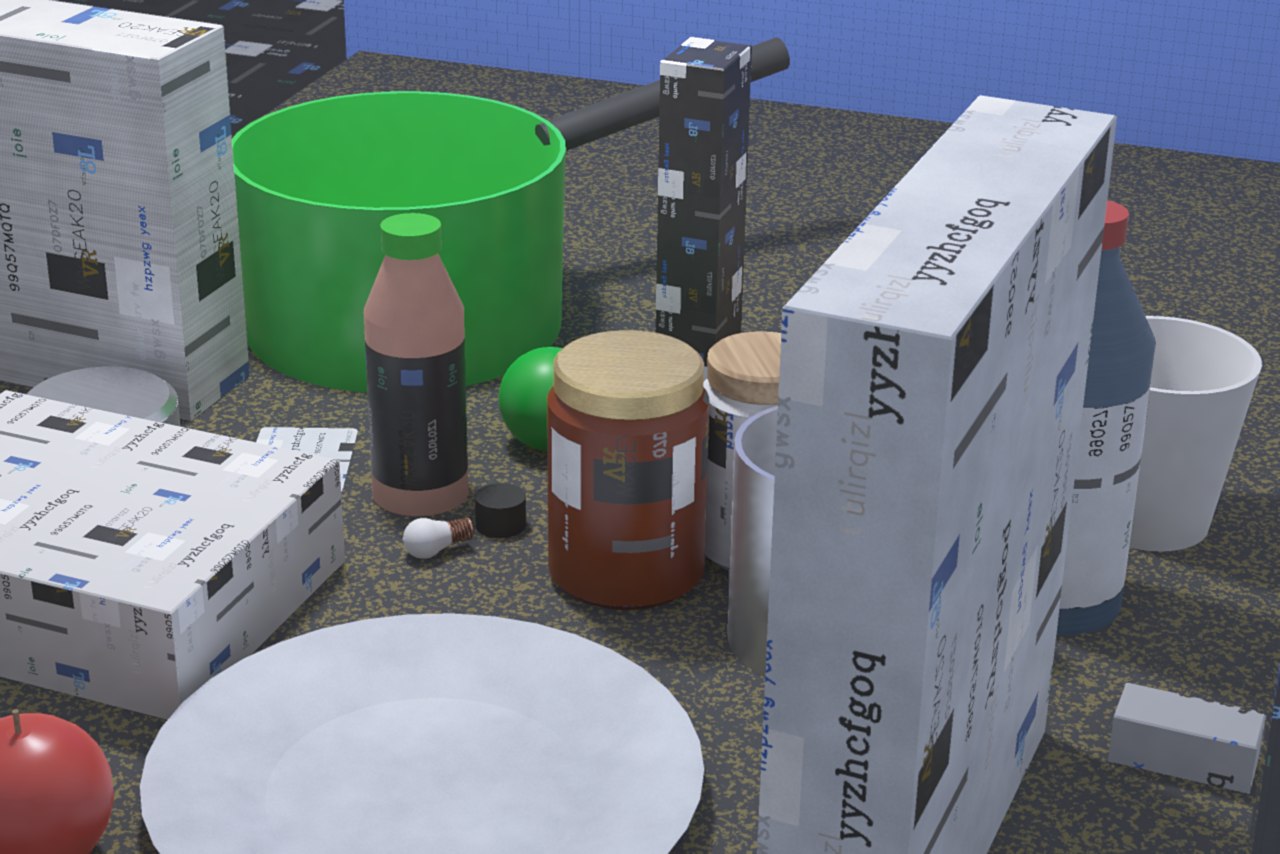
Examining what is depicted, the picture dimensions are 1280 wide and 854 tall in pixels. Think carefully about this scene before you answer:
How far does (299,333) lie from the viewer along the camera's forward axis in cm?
128.5

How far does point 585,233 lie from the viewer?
150.5 centimetres

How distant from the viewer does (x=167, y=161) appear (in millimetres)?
1180

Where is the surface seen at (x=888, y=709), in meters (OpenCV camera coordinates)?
(0.083, 0.095, 0.748)

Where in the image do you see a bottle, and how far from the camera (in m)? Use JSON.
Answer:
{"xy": [416, 374], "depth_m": 1.124}

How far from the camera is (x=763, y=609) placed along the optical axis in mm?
1018

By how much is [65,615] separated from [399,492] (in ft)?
0.71

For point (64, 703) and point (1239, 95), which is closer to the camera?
point (64, 703)

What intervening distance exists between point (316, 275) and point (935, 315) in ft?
2.07

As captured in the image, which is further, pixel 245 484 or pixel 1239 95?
pixel 1239 95

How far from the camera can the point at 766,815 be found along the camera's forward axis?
0.79 meters

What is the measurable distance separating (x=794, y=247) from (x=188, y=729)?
654 millimetres

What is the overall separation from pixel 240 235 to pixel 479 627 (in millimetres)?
368

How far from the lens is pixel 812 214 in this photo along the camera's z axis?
5.054 ft

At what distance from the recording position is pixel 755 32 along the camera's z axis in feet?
5.68

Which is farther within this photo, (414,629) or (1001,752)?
(414,629)

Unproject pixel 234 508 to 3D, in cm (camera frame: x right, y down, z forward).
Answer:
(-19.1, 3.8, 104.8)

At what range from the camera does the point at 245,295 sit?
1.32 metres
